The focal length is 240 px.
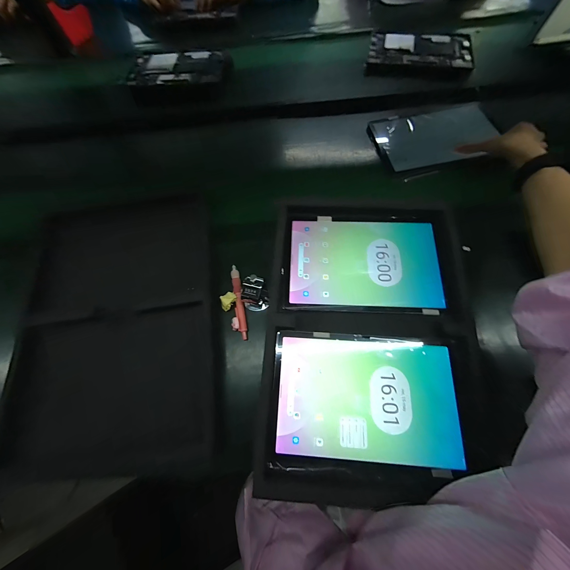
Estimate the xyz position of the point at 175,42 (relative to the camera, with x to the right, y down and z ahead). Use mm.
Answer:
(-387, -854, 845)

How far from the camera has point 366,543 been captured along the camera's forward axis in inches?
9.63

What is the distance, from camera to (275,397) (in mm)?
331

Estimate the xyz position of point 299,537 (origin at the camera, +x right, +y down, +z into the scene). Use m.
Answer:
(0.023, 0.393, 0.372)

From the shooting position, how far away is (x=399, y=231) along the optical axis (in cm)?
40.7

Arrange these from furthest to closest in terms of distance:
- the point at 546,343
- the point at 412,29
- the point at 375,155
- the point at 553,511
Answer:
the point at 412,29 → the point at 375,155 → the point at 546,343 → the point at 553,511

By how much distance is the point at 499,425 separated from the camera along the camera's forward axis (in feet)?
0.99

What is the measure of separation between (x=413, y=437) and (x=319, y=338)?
0.18 meters

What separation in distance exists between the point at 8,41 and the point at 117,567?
6.271 ft

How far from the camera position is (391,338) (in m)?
0.35

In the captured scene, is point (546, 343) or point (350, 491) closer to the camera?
point (546, 343)

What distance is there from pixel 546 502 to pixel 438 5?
1.45m

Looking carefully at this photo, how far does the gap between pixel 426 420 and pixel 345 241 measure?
0.929ft

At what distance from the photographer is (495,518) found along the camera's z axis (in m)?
0.20

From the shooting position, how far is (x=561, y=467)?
182 millimetres

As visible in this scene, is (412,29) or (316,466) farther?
(412,29)

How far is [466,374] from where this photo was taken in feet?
1.08

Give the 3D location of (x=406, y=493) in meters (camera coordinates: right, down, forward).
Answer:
(0.145, 0.247, 0.284)

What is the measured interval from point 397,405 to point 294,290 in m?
0.21

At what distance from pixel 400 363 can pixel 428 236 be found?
0.22 meters

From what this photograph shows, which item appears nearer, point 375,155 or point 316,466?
point 316,466

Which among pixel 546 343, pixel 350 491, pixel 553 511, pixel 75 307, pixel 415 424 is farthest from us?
pixel 75 307

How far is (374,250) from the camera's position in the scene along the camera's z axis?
0.40 m
